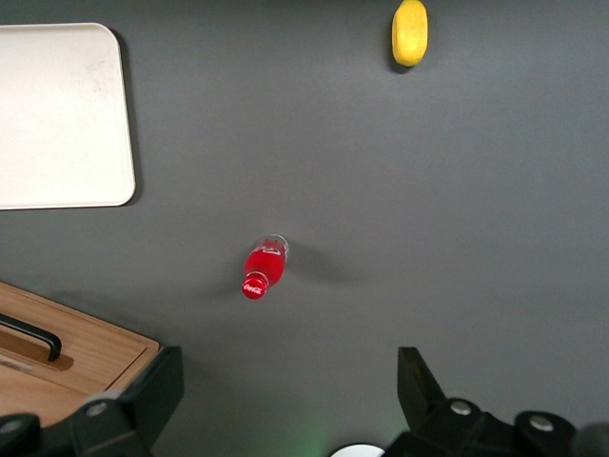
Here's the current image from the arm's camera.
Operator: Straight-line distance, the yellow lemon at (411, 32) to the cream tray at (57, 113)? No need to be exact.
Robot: roughly 54 cm
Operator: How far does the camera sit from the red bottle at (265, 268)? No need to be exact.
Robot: That's 46 cm.
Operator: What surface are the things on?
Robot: A plain, smooth grey surface
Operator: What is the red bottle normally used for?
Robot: It is normally used to hold a drink.
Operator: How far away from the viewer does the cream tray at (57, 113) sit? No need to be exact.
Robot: About 57 cm.
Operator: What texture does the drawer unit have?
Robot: Light brown wood grain
